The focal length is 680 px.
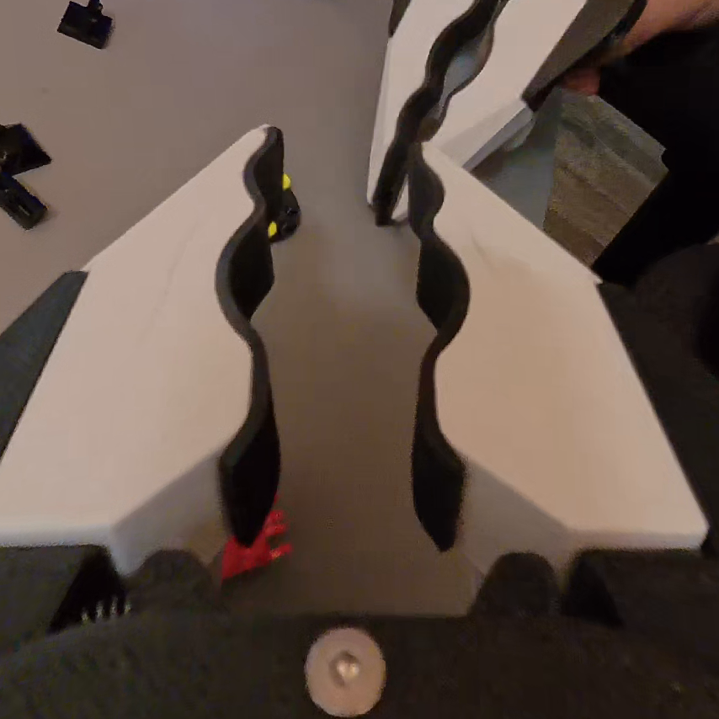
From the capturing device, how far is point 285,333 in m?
0.223

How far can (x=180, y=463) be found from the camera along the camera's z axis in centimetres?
7.3

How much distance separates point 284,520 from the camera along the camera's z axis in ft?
0.650

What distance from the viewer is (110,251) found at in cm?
9.8

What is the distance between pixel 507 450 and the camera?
75mm

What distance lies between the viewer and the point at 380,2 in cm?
35.1

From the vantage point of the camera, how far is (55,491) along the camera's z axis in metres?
0.071

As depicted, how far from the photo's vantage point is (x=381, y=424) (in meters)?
0.229
